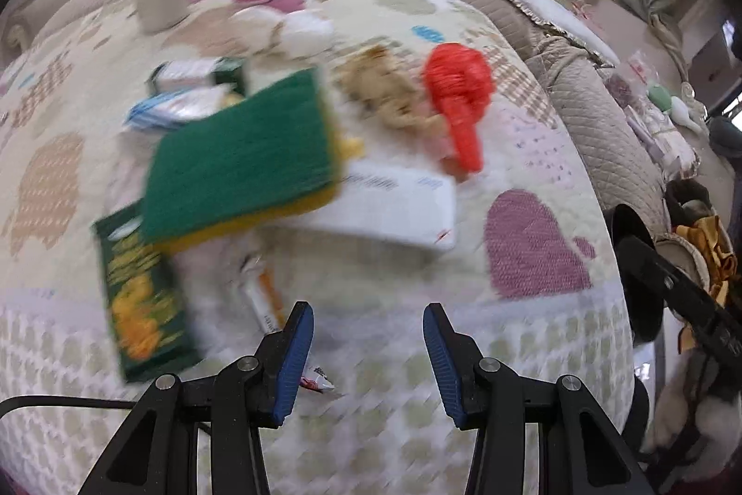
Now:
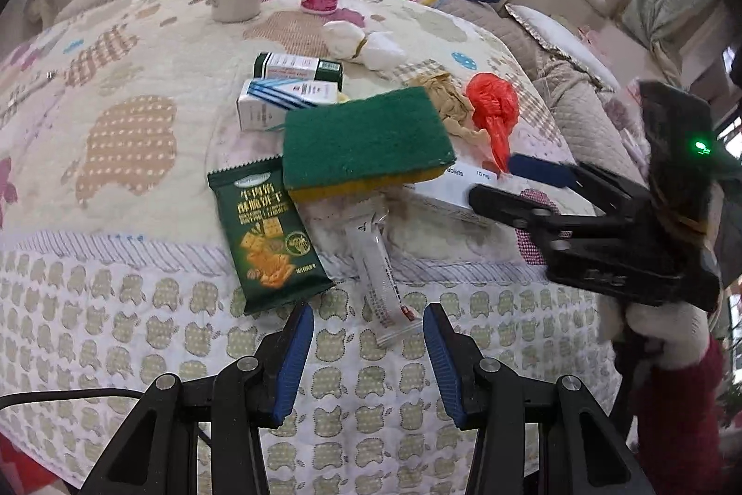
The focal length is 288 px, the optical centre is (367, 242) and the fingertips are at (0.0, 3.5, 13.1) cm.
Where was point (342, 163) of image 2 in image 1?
[199, 200]
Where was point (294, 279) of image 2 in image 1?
[159, 351]
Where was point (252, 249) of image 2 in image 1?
[122, 314]
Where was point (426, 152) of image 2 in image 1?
[297, 170]
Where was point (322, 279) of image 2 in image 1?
[190, 351]
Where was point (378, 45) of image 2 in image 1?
[298, 27]
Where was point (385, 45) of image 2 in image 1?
[308, 25]
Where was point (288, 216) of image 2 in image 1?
[160, 269]
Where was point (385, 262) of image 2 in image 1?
[266, 323]
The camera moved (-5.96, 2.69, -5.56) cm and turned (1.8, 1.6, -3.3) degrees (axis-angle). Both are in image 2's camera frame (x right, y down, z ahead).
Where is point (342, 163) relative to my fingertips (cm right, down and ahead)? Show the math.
Match in image 1: (199, 200)
Lens distortion: too large to triangulate
Depth by eye ≈ 15.3 cm
Right of the camera = (x - centre x) × depth / focal length = (342 - 367) × 15.3 / 288 = -1.3 cm
Down from the camera = (y - centre y) × depth / focal length = (163 - 242) × 15.3 / 288 = -4.2 cm
From the fingertips = (right, down, depth) - fingertips = (-1.3, -4.2, 15.3) - (0.0, 3.5, 13.1) = (-1.3, -7.7, 2.2) cm
Between the fingers? no
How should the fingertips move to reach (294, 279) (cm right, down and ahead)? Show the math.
Match in image 1: (159, 351)
Lens distortion: too large to triangulate
Depth by eye ≈ 14.9 cm
Right of the camera ≈ -3.9 cm
Down from the camera ≈ 2.0 cm
From the fingertips = (right, down, depth) - fingertips = (-3.9, 2.0, 14.9) - (0.0, 3.5, 13.1) = (-3.9, -1.5, 1.8) cm
Between the fingers? no
